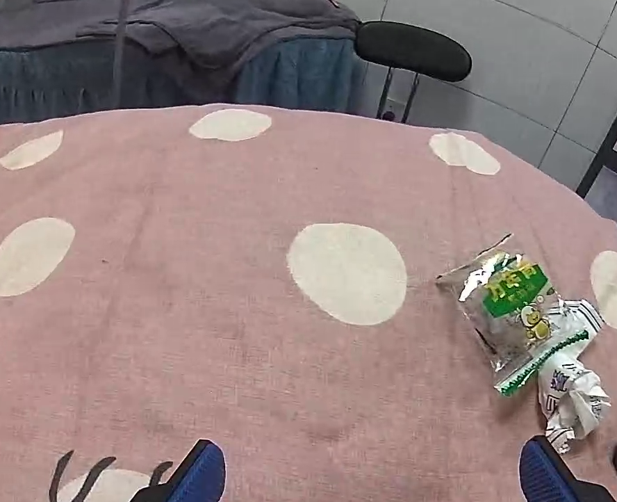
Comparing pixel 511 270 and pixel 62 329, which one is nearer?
pixel 62 329

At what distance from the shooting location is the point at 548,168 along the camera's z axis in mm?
1119

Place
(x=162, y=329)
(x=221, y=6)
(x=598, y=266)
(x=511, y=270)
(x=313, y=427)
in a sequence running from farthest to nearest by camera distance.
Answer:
(x=221, y=6) > (x=598, y=266) > (x=511, y=270) > (x=162, y=329) > (x=313, y=427)

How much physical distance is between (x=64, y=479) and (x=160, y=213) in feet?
0.545

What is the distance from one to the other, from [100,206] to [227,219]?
0.093m

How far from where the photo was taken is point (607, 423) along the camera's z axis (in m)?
0.187

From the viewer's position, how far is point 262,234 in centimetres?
24.5

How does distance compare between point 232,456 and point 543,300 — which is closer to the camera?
point 232,456

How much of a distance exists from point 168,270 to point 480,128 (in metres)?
1.169

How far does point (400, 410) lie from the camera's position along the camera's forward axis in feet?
0.623

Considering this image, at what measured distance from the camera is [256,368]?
182 mm

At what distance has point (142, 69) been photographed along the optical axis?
65.5 cm

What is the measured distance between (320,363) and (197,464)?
0.337 ft

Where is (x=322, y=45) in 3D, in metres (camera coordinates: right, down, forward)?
(0.016, -0.462, 0.880)

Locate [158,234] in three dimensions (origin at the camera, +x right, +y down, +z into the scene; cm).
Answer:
(-8.8, -1.2, 24.1)

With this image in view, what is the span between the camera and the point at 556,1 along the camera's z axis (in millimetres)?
868

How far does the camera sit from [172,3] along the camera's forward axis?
2.430ft

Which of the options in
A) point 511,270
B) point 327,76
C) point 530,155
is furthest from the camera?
point 530,155

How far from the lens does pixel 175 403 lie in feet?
0.530

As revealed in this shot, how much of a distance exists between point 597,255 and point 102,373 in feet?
1.031

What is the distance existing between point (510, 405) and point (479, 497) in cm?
5.8

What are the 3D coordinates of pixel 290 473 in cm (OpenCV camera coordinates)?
(-0.9, 8.4, 14.8)
